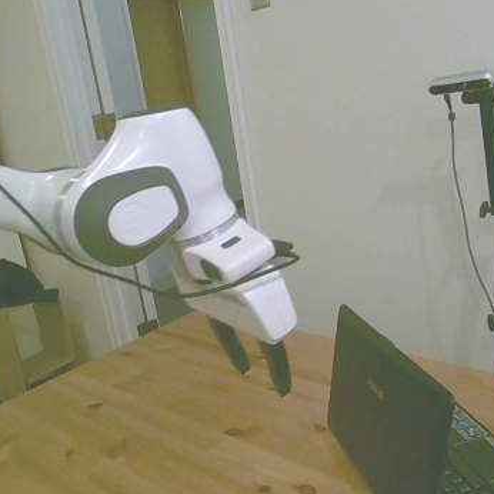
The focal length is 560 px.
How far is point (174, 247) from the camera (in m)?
0.59
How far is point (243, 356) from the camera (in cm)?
72.6
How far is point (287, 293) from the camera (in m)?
0.58
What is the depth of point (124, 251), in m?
0.51
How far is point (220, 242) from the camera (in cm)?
58.1
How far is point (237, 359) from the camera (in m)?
0.72
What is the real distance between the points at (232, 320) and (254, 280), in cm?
9.2
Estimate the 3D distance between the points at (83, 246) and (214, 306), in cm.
19.4
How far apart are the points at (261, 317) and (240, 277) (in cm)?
4.6
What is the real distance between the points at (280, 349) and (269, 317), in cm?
8.1
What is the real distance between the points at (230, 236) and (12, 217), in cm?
21.6
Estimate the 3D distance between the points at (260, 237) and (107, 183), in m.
0.16
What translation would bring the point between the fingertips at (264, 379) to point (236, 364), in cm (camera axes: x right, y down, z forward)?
-3.7, -1.3, 2.1
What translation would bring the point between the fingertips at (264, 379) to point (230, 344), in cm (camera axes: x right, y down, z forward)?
-4.4, -4.1, 1.1
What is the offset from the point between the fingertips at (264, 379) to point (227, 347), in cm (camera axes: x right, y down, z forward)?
-4.8, -3.7, 1.3
